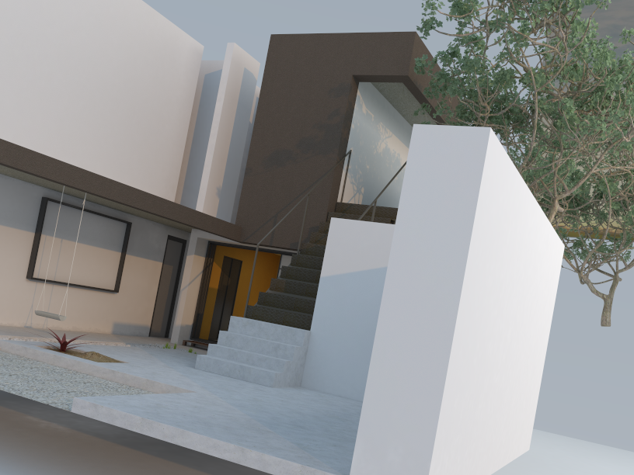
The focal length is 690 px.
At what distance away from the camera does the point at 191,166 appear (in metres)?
14.3

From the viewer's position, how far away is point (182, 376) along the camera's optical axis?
24.9 ft

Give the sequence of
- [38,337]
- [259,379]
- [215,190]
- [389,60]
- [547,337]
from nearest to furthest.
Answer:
[547,337] → [259,379] → [38,337] → [389,60] → [215,190]

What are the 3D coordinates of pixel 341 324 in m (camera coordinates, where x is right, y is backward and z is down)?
(0.31, -8.69, 1.11)

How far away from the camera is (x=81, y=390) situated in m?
6.15

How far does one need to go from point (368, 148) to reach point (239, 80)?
117 inches

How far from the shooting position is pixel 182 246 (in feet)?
45.7

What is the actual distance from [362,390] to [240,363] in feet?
5.11

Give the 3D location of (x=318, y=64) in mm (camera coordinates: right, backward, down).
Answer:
(20, -12065, -2955)

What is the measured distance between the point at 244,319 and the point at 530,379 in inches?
152

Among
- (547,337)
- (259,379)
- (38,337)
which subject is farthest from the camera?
(38,337)

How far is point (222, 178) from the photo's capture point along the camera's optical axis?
44.1 feet

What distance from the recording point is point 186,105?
13.5m

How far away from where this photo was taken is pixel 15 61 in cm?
1004

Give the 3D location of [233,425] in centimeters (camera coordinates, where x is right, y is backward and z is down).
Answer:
(-64, -519, 145)

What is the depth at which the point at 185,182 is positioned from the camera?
563 inches

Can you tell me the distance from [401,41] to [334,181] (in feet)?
8.17

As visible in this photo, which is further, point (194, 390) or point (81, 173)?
point (81, 173)

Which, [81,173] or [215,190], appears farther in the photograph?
[215,190]

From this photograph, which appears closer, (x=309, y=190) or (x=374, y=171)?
(x=309, y=190)

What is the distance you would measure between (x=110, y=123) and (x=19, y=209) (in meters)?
2.32

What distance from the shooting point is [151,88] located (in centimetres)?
1260

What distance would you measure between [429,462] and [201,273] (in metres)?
9.67
